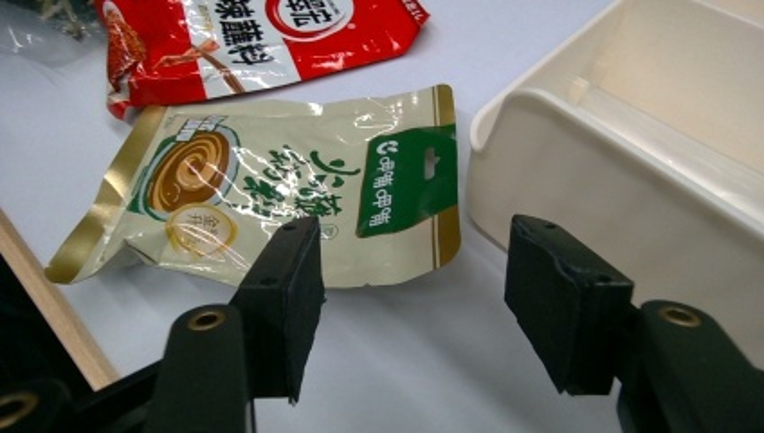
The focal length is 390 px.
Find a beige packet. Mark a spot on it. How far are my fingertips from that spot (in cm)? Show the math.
Where the fingertips would meet: pixel (412, 239), depth ≈ 11.2 cm
Beige packet: pixel (272, 201), depth ≈ 19.2 cm
Ahead = object depth − fingertip depth = 19.2 − 11.2 = 8.0 cm
Right of the fingertips ≈ -6.2 cm
Down from the fingertips ≈ -1.4 cm
Total distance = √(ahead² + right² + down²) = √(8.0² + (-6.2)² + (-1.4)²) = 10.2 cm
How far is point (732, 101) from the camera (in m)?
0.197
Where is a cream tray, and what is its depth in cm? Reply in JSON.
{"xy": [633, 163], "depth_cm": 10.4}
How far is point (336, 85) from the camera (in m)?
0.250
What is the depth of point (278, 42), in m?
0.268
